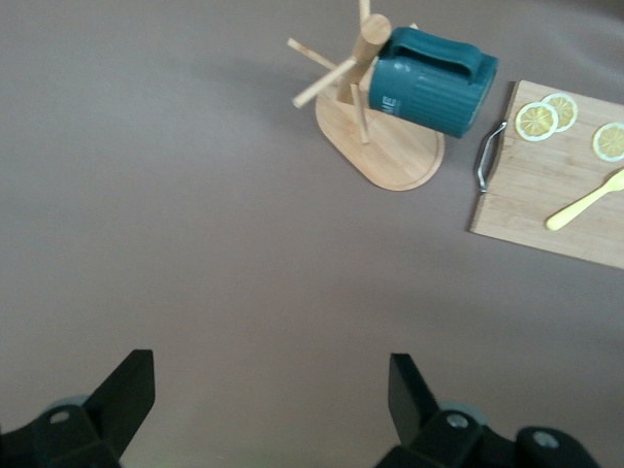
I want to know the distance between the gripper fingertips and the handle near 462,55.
30.1 cm
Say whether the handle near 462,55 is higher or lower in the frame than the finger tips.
higher
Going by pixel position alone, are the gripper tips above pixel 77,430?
yes
